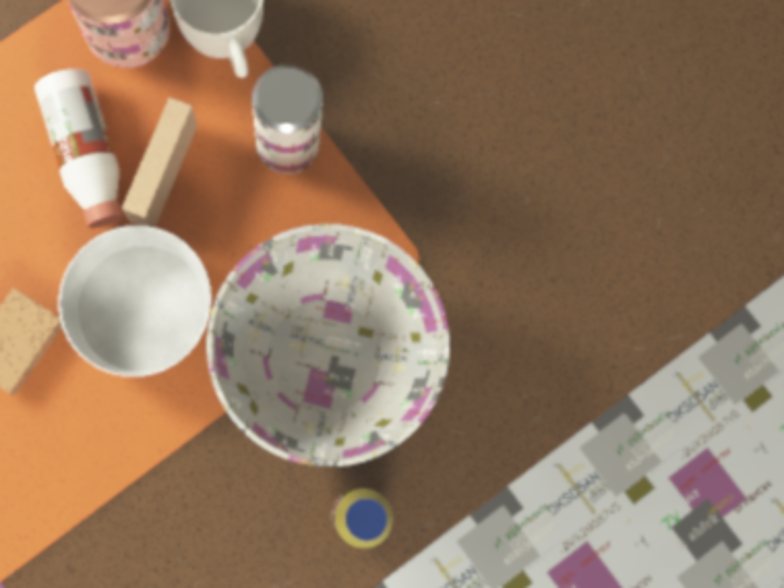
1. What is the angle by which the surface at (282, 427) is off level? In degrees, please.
62°
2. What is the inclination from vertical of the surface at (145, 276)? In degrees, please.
90°
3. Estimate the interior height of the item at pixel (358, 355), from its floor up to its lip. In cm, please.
9.5cm
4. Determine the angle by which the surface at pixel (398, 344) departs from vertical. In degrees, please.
34°
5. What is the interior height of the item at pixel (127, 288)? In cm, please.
4.5cm
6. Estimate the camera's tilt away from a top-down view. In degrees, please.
10°
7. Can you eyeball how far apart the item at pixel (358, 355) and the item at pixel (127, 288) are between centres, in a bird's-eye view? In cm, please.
15.7cm
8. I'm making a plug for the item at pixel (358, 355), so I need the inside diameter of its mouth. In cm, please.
17.5cm
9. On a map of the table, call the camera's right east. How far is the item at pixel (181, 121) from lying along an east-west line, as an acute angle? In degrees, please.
70°
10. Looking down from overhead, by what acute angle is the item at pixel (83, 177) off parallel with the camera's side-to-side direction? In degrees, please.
71°
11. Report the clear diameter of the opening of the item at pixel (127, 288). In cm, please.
11.8cm
